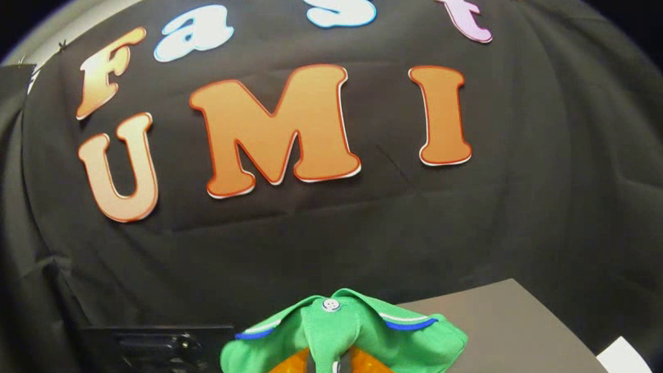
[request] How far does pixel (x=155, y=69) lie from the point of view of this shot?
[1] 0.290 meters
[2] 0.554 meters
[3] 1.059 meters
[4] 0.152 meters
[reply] 2
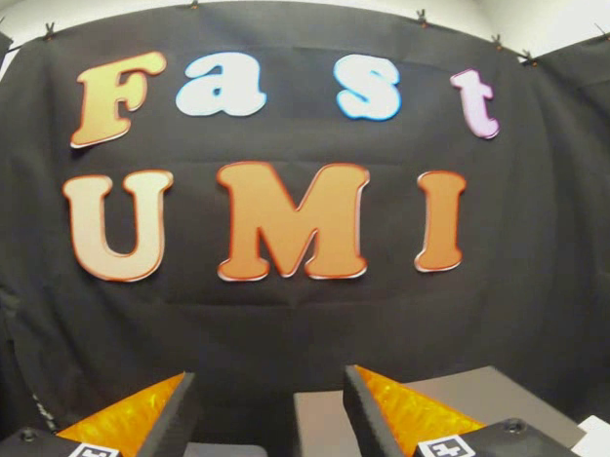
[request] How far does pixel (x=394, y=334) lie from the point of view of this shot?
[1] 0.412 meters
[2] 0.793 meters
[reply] 2
